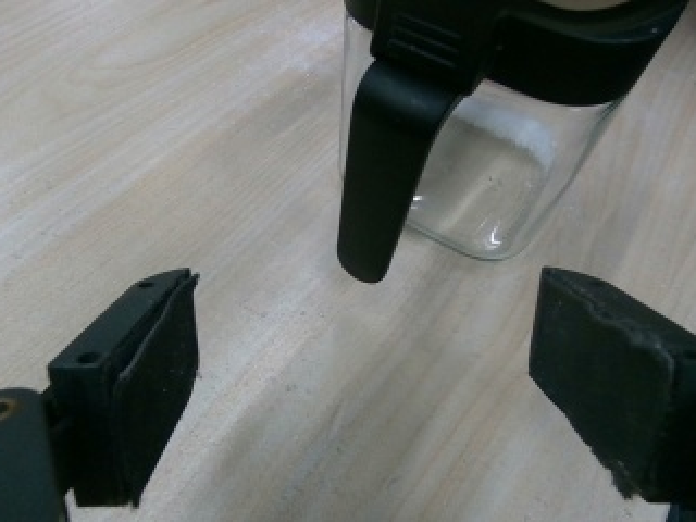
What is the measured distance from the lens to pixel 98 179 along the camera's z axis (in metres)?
0.171

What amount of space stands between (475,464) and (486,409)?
1.5cm

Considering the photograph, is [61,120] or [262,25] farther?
[262,25]

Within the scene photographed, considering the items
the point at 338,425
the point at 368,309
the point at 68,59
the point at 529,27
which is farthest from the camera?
the point at 68,59

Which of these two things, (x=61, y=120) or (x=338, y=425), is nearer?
(x=338, y=425)

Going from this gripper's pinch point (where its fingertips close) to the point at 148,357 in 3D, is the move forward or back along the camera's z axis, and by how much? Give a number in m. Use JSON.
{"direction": "back", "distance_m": 0.040}

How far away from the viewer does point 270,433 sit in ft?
0.415

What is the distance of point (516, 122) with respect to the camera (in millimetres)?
130

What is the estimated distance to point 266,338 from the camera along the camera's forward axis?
0.142 m

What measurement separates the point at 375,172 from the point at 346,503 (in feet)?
0.270

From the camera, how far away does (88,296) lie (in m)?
0.145

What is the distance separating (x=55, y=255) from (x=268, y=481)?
0.102 m

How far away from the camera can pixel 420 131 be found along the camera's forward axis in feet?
0.319

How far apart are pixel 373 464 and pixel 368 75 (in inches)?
3.77

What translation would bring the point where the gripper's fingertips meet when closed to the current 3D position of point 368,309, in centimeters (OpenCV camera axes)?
(0.1, 0.8, 3.5)

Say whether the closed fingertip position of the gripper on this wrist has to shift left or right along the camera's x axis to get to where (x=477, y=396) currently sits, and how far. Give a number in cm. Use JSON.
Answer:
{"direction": "right", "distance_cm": 3.2}

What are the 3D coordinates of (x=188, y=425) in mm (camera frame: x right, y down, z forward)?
(-43, 45, 126)

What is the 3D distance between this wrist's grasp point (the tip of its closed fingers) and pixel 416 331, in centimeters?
3.9

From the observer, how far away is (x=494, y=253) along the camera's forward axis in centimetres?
15.8

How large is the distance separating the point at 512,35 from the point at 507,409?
9.6 centimetres

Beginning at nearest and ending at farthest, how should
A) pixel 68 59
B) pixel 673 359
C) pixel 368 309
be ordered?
pixel 673 359
pixel 368 309
pixel 68 59

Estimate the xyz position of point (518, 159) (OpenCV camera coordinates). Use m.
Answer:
(0.048, -0.028, 0.135)

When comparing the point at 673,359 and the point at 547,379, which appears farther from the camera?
the point at 547,379

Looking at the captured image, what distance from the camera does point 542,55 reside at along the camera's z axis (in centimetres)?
9.6

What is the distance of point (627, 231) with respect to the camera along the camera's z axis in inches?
6.83

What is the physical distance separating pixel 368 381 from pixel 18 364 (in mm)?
101

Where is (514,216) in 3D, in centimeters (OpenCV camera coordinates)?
(5.0, -1.4, 14.5)
